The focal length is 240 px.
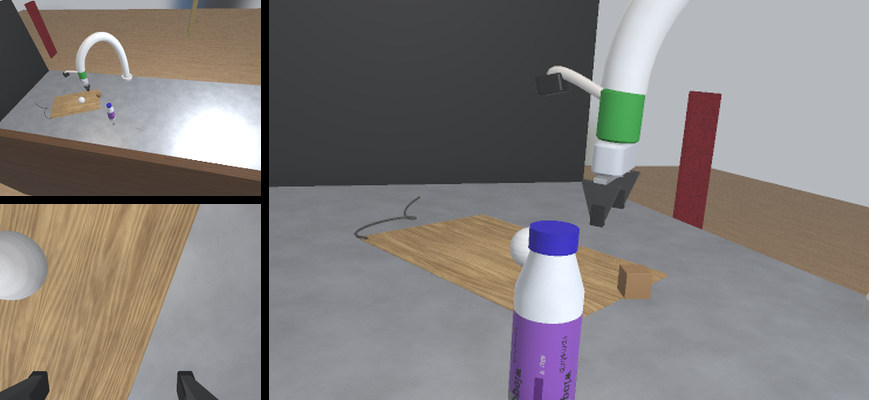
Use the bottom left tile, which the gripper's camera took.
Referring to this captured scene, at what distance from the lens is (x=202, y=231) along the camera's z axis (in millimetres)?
191

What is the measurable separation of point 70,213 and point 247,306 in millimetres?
166

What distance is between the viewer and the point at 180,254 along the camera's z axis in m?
0.19

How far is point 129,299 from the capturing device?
0.667ft

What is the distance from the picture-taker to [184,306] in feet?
0.68

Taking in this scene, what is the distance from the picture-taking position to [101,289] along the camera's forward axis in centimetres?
20.1

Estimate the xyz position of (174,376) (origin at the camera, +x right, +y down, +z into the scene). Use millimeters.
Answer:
(41, 69, 222)

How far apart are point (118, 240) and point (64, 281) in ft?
0.18

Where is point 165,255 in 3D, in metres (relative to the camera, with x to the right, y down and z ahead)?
(0.028, -0.038, 0.194)

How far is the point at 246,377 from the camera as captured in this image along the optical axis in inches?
8.77

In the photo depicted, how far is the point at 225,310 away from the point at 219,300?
0.01 meters

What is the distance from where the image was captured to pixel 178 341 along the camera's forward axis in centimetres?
21.4

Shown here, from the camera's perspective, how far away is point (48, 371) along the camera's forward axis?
21.9cm

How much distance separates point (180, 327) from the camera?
0.690 ft

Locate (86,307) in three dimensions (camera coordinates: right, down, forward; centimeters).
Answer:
(-3.7, 0.5, 20.5)
